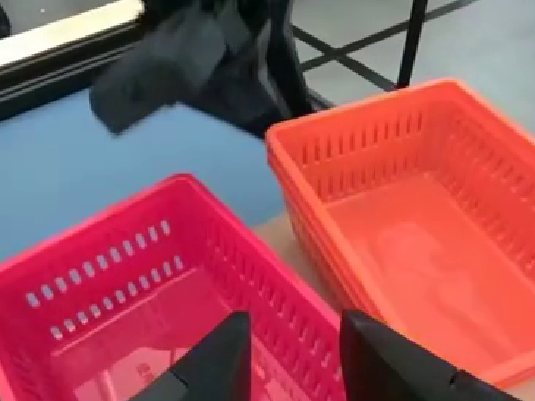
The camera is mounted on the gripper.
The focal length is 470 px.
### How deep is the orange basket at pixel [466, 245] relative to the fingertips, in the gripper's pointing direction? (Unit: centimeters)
I'd say 14.8 cm.

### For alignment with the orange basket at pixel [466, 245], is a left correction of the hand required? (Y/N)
N

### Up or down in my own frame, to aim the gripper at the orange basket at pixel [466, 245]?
Shift down.

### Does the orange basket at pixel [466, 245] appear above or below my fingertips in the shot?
The orange basket at pixel [466, 245] appears above the fingertips in the shot.

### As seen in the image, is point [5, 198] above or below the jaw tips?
Point [5, 198] appears above the jaw tips in the image.

